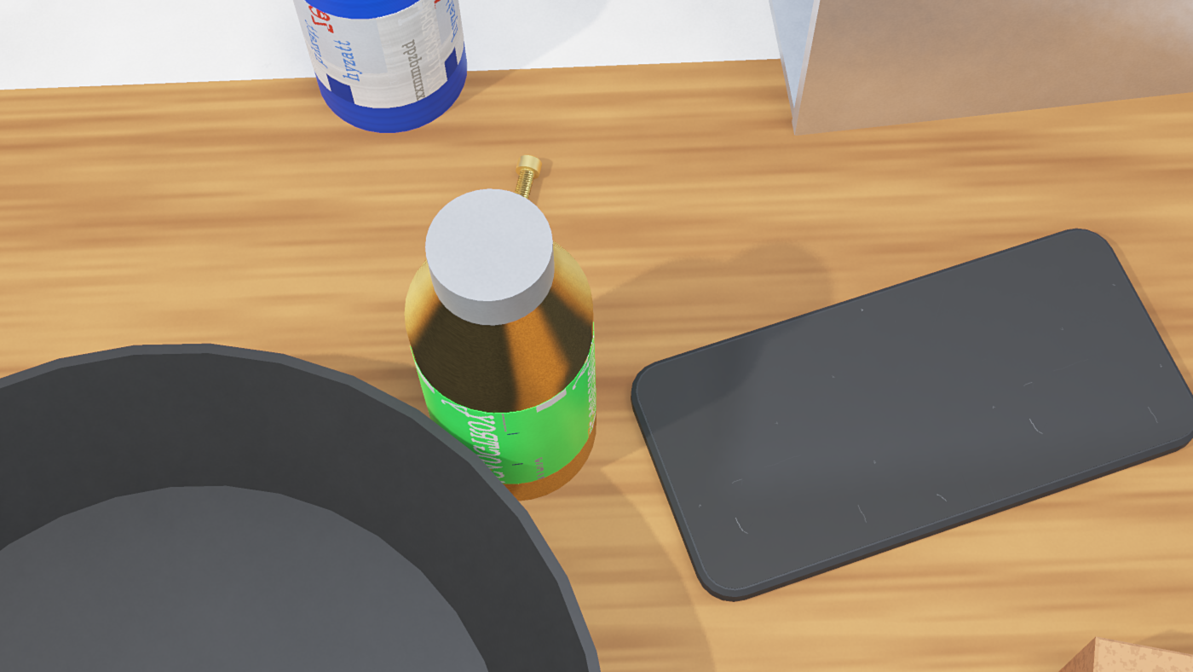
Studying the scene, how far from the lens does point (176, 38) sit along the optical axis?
54.3cm

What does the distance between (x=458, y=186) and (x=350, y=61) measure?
54 mm

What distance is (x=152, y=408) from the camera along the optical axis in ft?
1.49

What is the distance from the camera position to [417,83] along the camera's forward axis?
1.654 feet

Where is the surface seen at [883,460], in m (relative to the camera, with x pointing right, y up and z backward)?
(0.083, -0.036, -0.466)

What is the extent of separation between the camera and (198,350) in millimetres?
443

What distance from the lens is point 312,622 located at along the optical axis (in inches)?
17.78

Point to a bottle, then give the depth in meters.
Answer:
[505, 340], 0.388 meters

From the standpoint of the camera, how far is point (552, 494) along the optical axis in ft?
1.55

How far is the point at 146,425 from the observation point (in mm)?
456

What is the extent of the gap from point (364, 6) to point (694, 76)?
0.12m

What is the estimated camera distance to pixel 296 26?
54.4cm

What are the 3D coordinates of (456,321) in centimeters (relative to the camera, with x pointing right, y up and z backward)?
(-3.4, 0.4, -38.8)

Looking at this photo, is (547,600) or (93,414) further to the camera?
(93,414)

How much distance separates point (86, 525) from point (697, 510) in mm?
177

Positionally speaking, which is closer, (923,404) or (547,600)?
(547,600)

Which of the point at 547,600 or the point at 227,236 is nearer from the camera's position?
the point at 547,600

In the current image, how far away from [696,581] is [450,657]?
73 mm
